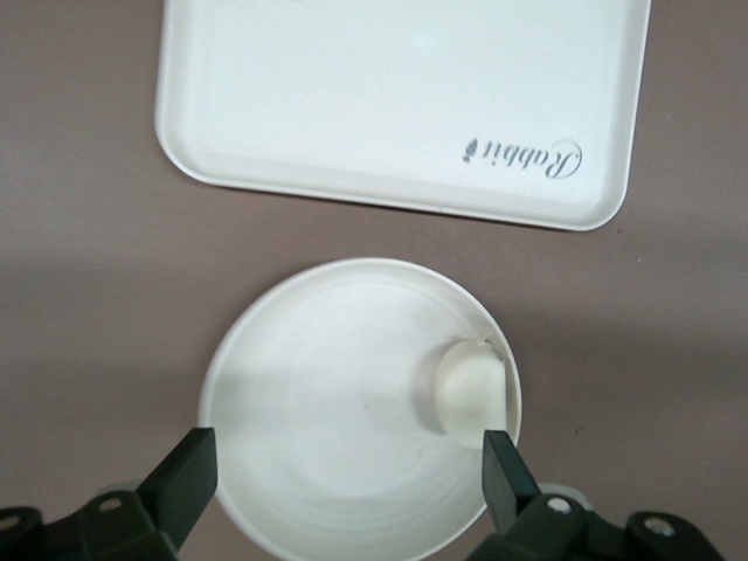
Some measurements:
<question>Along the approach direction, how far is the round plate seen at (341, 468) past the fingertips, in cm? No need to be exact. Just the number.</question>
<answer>13</answer>
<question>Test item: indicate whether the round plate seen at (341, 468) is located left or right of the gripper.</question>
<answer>left</answer>
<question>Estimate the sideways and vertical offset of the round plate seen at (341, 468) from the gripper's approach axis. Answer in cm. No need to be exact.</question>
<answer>1 to the left; 7 down</answer>
